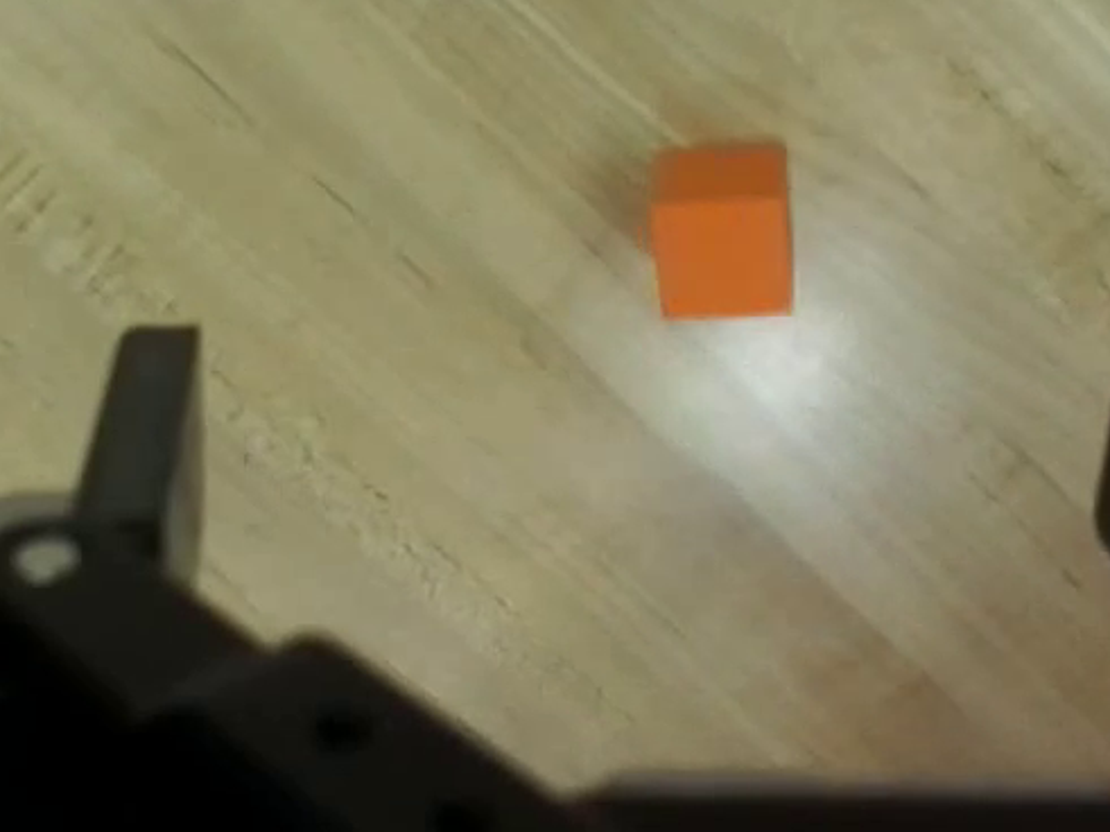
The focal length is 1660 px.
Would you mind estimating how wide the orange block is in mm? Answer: around 28 millimetres
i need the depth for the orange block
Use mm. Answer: around 319 millimetres
